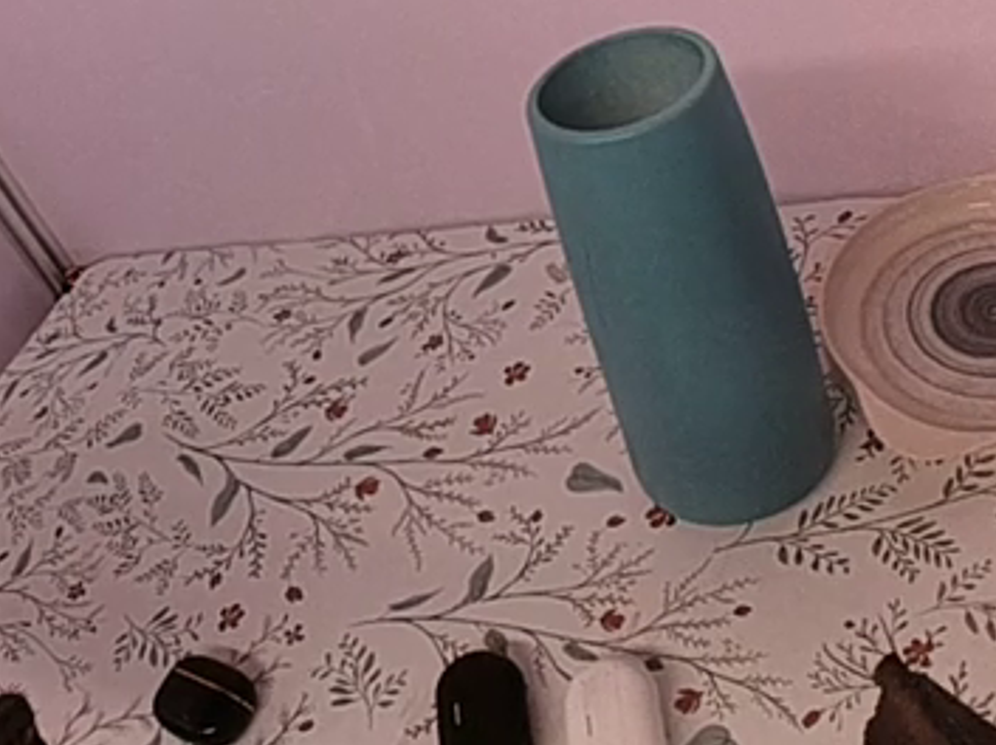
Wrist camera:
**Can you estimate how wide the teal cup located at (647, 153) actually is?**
8.2cm

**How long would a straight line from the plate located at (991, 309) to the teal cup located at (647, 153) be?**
25.6cm

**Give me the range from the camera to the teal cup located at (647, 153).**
30.3cm

